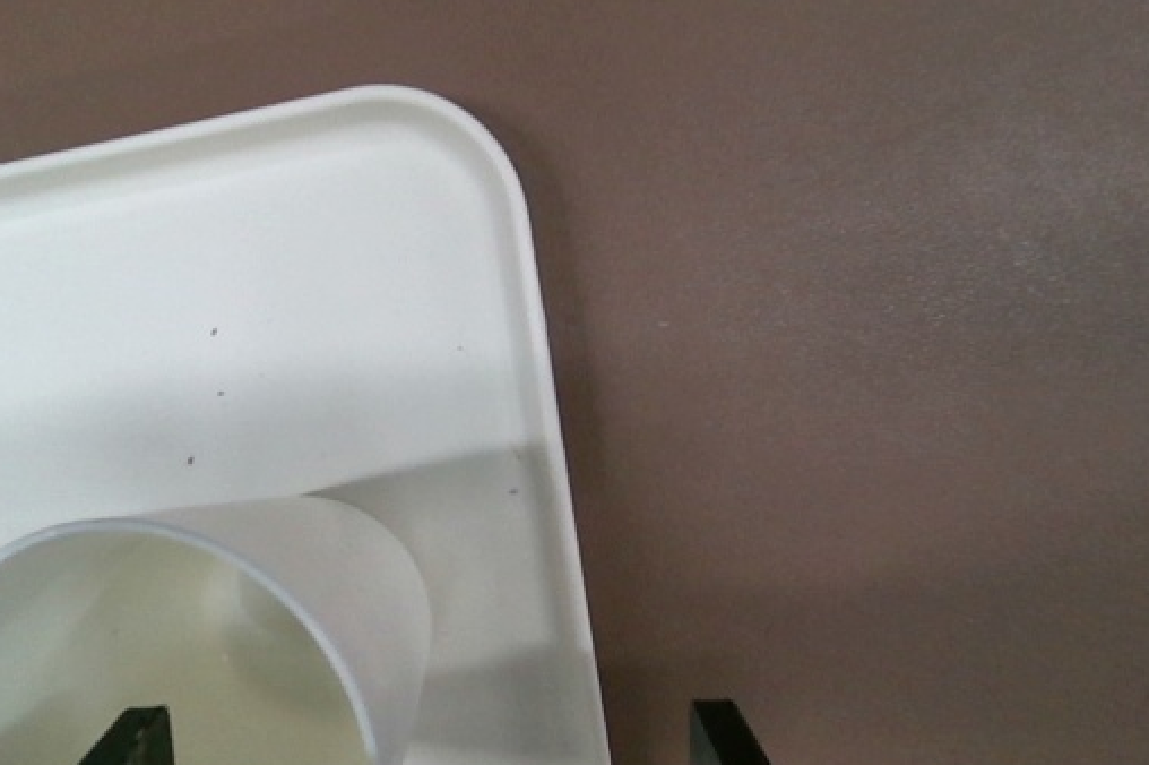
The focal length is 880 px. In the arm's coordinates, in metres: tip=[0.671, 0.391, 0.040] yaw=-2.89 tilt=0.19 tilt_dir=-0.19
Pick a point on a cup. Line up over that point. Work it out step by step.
Cup: pixel (270, 621)
Going straight down, the gripper lands at: (431, 718)
Gap right in the picture ≈ -0.048 m
Gap up in the picture ≈ 0.005 m
Picture right, in the arm's axes = (cos(yaw), sin(yaw)) = (cos(-2.89), sin(-2.89)) = (-0.969, -0.249)
Picture up, in the arm's axes = (-sin(yaw), cos(yaw)) = (0.249, -0.969)
Move = gap right * picture right + gap up * picture up = -0.048 * (-0.969, -0.249) + 0.005 * (0.249, -0.969) = (0.048, 0.007) m
Goal = tip + move = (0.671, 0.391) + (0.048, 0.007) = (0.719, 0.398) m
Distance to move = sqrt(0.048^2 + 0.007^2) = 0.049 m
Lined up before moving (within 0.02 m)? 0.049 >= 0.02, so no
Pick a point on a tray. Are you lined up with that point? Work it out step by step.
Tray: pixel (265, 304)
Going straight down, the gripper lands at: (431, 718)
Gap right in the picture ≈ -0.048 m
Gap up in the picture ≈ 0.081 m
Picture right, in the arm's axes = (cos(yaw), sin(yaw)) = (cos(-2.89), sin(-2.89)) = (-0.969, -0.249)
Picture up, in the arm's axes = (-sin(yaw), cos(yaw)) = (0.249, -0.969)
Move = gap right * picture right + gap up * picture up = -0.048 * (-0.969, -0.249) + 0.081 * (0.249, -0.969) = (0.067, -0.067) m
Goal = tip + move = (0.671, 0.391) + (0.067, -0.067) = (0.738, 0.324) m
Distance to move = sqrt(0.067^2 + (-0.067)^2) = 0.095 m
Lined up (within 0.02 m)? 0.095 >= 0.02, so no
